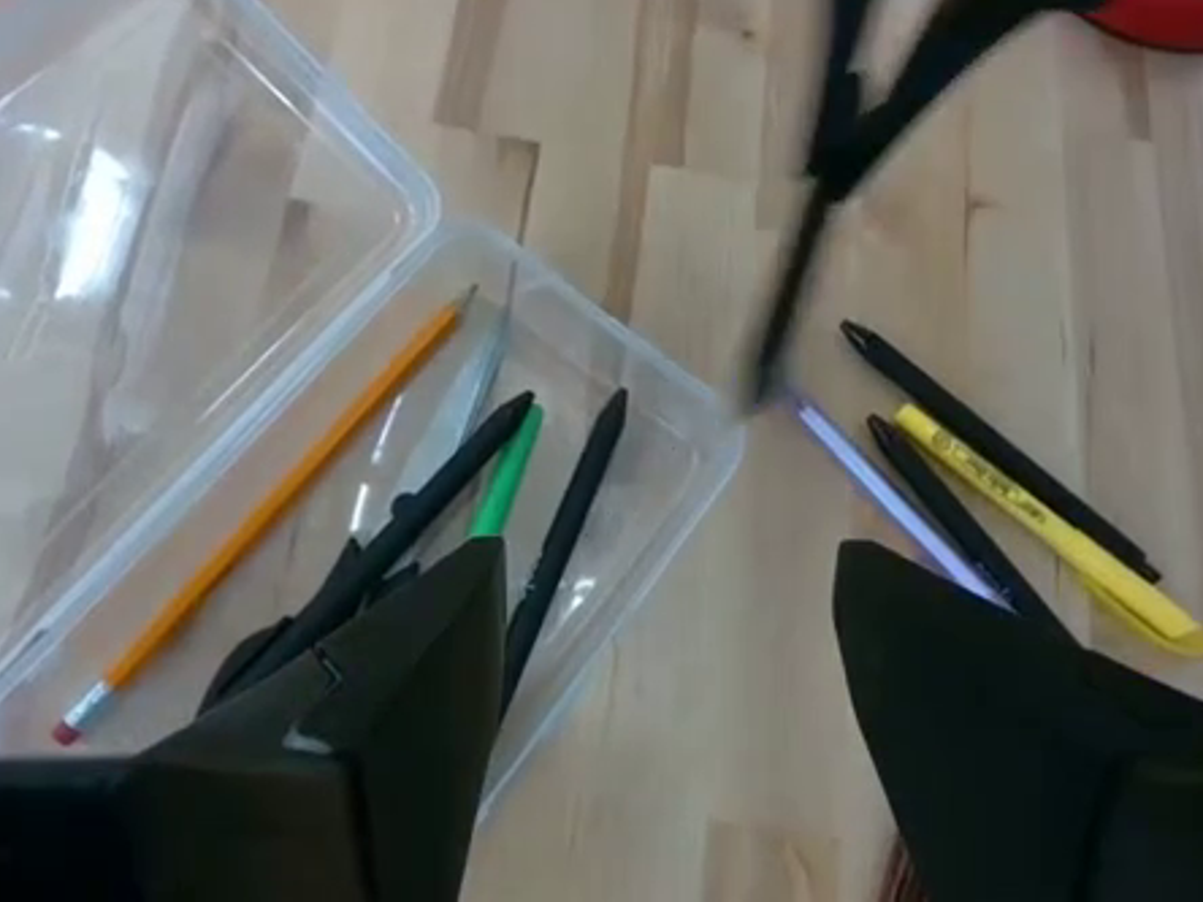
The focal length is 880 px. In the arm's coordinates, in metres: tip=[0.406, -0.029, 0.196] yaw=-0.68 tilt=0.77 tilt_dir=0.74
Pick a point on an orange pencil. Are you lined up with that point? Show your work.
Orange pencil: pixel (275, 510)
Going straight down, the gripper lands at: (542, 719)
Error right in the picture ≈ -0.091 m
Error up in the picture ≈ 0.064 m
Picture right, in the arm's axes = (cos(yaw), sin(yaw)) = (cos(-0.68), sin(-0.68)) = (0.778, -0.629)
Picture up, in the arm's axes = (-sin(yaw), cos(yaw)) = (0.629, 0.778)
Move = error right × picture right + error up × picture up = -0.091 × (0.778, -0.629) + 0.064 × (0.629, 0.778) = (-0.031, 0.107) m
New position = tip + move = (0.406, -0.029) + (-0.031, 0.107) = (0.375, 0.078) m
Length of the move = √((-0.031)² + 0.107²) = 0.111 m
Lined up (within 0.02 m)? 0.111 ≥ 0.02, so no
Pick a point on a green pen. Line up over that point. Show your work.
Green pen: pixel (499, 483)
Going straight down, the gripper lands at: (542, 719)
Error right in the picture ≈ -0.018 m
Error up in the picture ≈ 0.075 m
Picture right, in the arm's axes = (cos(yaw), sin(yaw)) = (cos(-0.68), sin(-0.68)) = (0.778, -0.629)
Picture up, in the arm's axes = (-sin(yaw), cos(yaw)) = (0.629, 0.778)
Move = error right × picture right + error up × picture up = -0.018 × (0.778, -0.629) + 0.075 × (0.629, 0.778) = (0.033, 0.070) m
New position = tip + move = (0.406, -0.029) + (0.033, 0.070) = (0.439, 0.041) m
Length of the move = √(0.033² + 0.070²) = 0.077 m
Already lined up (within 0.02 m)? 0.077 ≥ 0.02, so no
